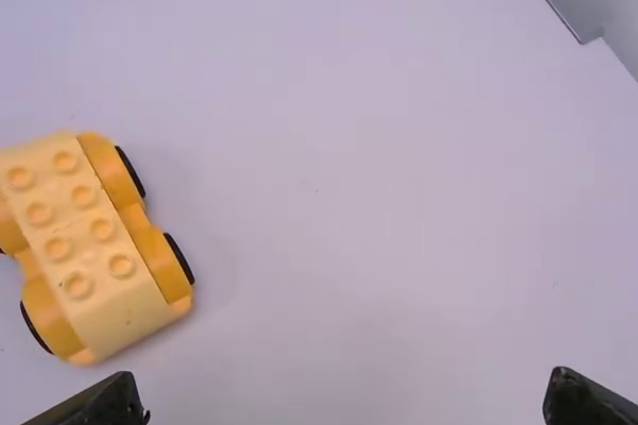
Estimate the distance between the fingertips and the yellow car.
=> 4.7 inches
